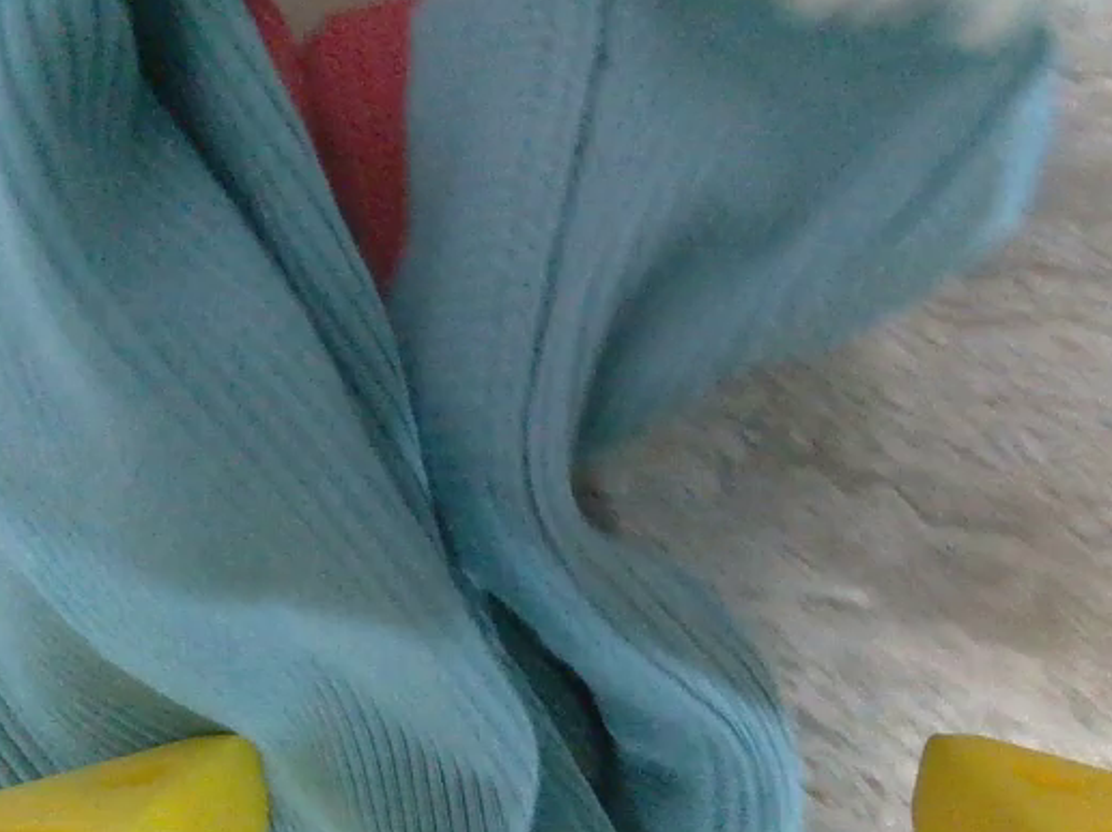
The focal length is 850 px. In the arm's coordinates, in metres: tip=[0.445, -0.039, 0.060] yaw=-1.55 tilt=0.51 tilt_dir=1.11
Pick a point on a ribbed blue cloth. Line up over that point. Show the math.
Ribbed blue cloth: at (201, 495)
Going straight down, the gripper lands at: (589, 781)
Error right in the image ≈ -0.030 m
Error up in the image ≈ 0.035 m
Image right, in the arm's axes = (cos(yaw), sin(yaw)) = (cos(-1.55), sin(-1.55)) = (0.021, -1.000)
Image up, in the arm's axes = (-sin(yaw), cos(yaw)) = (1.000, 0.021)
Move = error right · image right + error up · image up = -0.030 · (0.021, -1.000) + 0.035 · (1.000, 0.021) = (0.034, 0.031) m
Target = tip + move = (0.445, -0.039) + (0.034, 0.031) = (0.479, -0.008) m
Length of the move = √(0.034² + 0.031²) = 0.046 m
Already lined up (within 0.02 m)? 0.046 ≥ 0.02, so no
